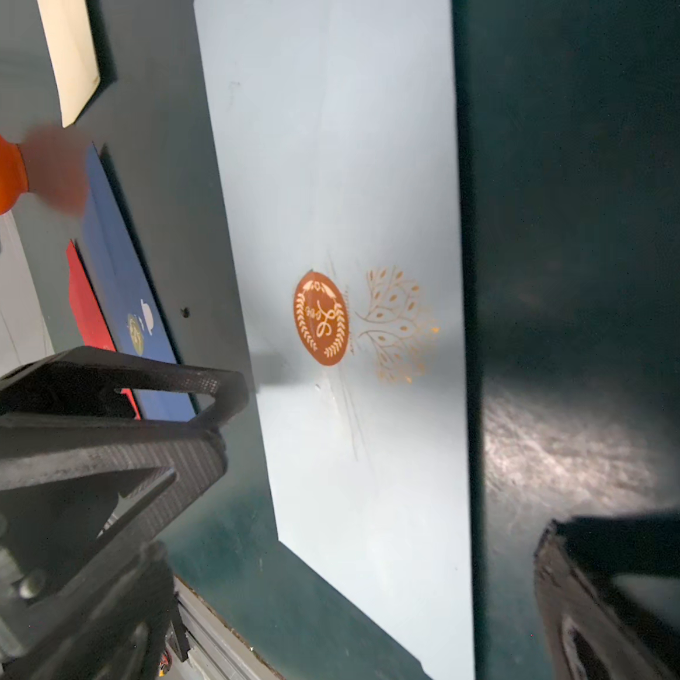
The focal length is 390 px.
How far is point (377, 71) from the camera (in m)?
0.099
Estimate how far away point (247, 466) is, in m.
0.207
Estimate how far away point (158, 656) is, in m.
0.095
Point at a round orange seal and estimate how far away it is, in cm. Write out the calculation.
Location: (320, 304)
Edge pixels: (313, 272), (329, 365)
Size in the image = √((329 - 313)² + (365 - 272)²) = 94 px
Real size ≈ 3.1 cm
Distance from the camera = focal length · real size / size in the image = 390 · 3.1 / 94 = 12.9 cm
